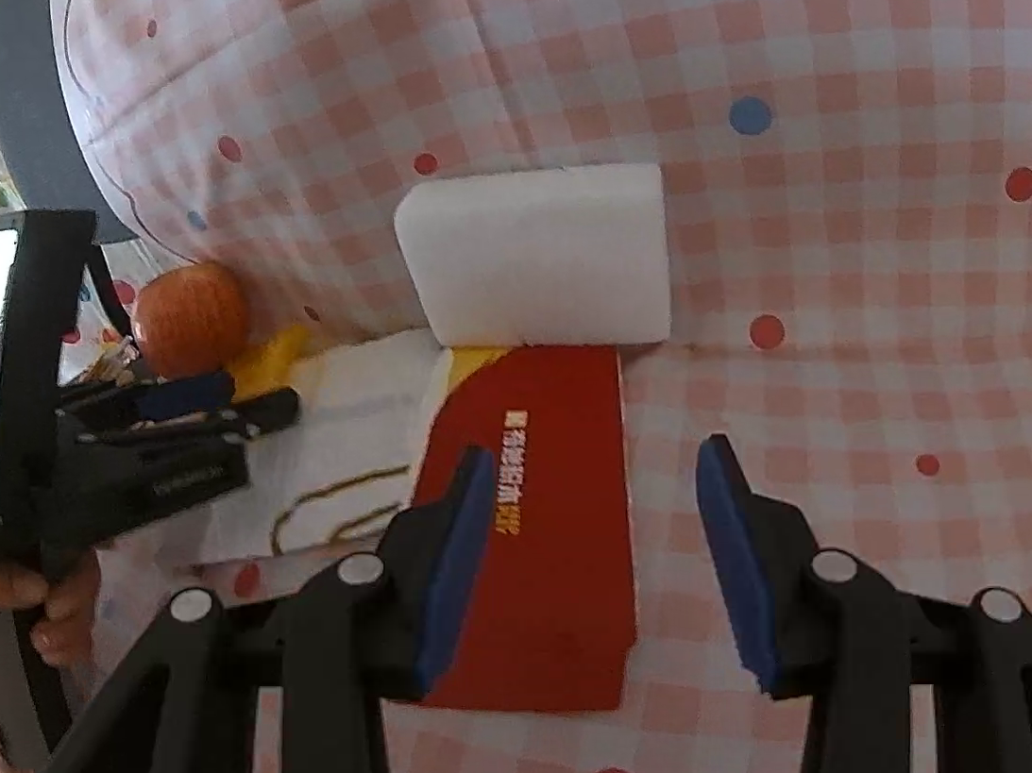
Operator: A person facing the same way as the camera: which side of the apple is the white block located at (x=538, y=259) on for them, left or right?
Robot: right
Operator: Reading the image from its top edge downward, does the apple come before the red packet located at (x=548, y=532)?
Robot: yes
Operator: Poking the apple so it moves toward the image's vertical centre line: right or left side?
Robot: left
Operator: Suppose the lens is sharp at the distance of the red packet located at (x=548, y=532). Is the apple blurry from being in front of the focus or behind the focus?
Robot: behind the focus
